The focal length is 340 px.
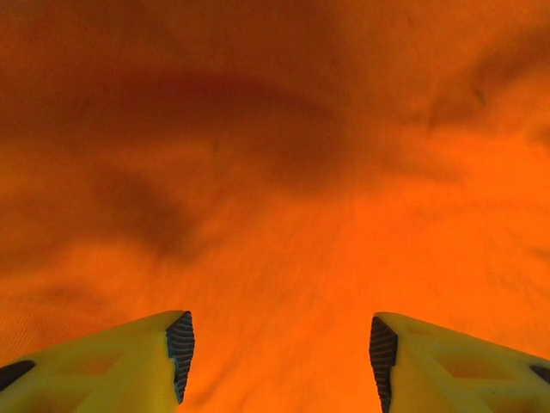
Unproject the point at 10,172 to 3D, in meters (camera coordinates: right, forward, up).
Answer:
(-0.076, 0.096, 0.010)

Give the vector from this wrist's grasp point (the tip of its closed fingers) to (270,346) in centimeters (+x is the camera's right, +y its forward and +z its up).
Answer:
(-0.3, 4.3, -2.3)

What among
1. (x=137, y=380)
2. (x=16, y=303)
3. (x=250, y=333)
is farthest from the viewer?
(x=250, y=333)

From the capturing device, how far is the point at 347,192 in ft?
0.39

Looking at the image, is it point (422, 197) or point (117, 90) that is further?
point (422, 197)

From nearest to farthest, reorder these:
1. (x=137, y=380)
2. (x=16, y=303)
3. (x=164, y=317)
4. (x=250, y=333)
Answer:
(x=137, y=380), (x=164, y=317), (x=16, y=303), (x=250, y=333)

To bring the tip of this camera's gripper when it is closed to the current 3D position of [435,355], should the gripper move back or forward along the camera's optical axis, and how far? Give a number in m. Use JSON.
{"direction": "back", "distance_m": 0.026}

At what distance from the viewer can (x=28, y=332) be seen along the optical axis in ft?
0.37

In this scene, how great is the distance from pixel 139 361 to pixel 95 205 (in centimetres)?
5.8

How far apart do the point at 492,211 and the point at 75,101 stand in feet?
0.52

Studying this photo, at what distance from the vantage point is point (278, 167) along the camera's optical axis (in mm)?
112

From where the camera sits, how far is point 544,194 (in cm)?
14.3

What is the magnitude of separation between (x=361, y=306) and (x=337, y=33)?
105 millimetres

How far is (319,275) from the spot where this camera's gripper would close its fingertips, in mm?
41

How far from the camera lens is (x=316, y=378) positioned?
0.487 feet

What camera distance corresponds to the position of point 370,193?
12.2 cm

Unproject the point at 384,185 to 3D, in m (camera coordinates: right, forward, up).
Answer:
(0.040, 0.123, 0.008)

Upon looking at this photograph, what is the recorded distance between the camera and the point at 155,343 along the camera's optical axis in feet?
0.23

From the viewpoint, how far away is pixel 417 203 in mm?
129

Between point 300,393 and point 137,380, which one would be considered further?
point 300,393

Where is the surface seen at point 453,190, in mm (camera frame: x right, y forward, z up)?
(70, 131, 6)

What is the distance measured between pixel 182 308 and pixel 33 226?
55 millimetres

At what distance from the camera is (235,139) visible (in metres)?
0.11

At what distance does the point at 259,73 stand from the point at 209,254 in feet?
0.20

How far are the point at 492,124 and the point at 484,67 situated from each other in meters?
0.02

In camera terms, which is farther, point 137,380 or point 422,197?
point 422,197

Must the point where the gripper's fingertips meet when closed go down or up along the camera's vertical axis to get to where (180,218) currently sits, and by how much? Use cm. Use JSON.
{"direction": "up", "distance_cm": 3.0}
